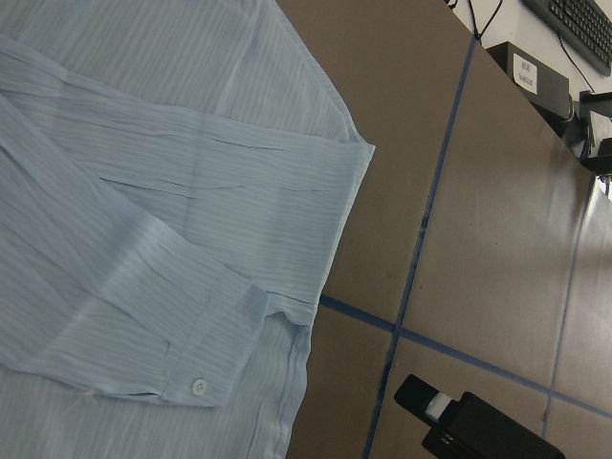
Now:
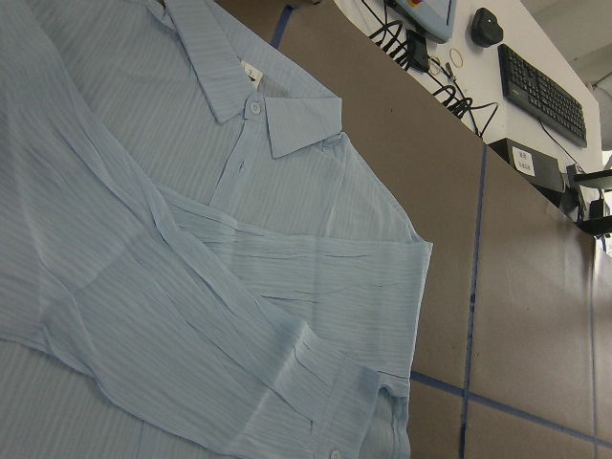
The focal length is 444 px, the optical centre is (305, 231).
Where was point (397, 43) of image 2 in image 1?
out of view
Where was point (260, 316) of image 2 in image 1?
[95, 203]
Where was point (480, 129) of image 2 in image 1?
[480, 29]
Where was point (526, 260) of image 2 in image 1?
[503, 187]
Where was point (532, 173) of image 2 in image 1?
[533, 90]
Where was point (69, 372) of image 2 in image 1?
out of view
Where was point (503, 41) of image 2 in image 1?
out of view
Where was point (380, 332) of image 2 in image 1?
[283, 246]
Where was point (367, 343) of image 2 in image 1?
[263, 258]
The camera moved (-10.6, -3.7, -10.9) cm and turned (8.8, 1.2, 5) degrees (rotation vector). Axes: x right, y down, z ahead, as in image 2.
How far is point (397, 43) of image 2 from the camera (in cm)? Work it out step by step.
In image 1: out of view, so can't triangulate
Estimated depth ≈ 81.2 cm
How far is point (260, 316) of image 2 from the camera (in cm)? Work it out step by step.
In image 1: (95, 203)
Lens distortion: small
With the camera's turn undone = (95, 203) rotated by (-8.8, -1.2, -5) degrees = (84, 290)
Disparity in x = 84 - 260 = -176 px
Pixels from centre = 84 - 305 = -221 px
Depth = (focal length · move right - pixels from centre · move ahead) / disparity = (444 · (-10.6) - (-221) · (-10.9)) / (-176) = (-4706.4 - 2408.9) / (-176) = -7115.3 / (-176) = 40.4 cm
